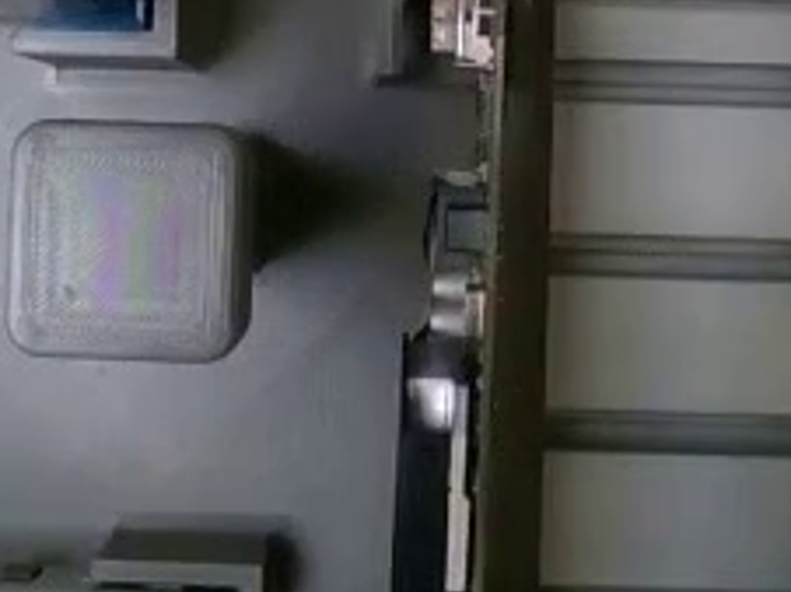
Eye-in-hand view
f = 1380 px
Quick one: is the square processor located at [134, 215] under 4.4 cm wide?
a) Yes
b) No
a) Yes

